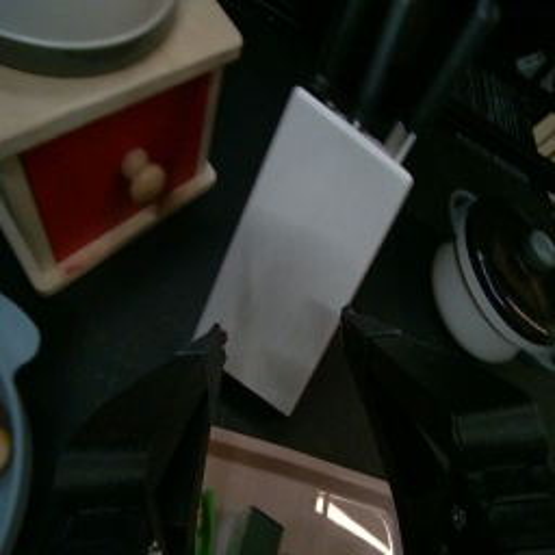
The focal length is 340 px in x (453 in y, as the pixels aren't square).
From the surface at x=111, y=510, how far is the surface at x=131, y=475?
0.7 centimeters

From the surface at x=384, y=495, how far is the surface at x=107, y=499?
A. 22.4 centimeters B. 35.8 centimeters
A. 22.4 centimeters

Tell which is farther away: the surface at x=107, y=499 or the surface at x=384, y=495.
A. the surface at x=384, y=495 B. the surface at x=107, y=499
A. the surface at x=384, y=495

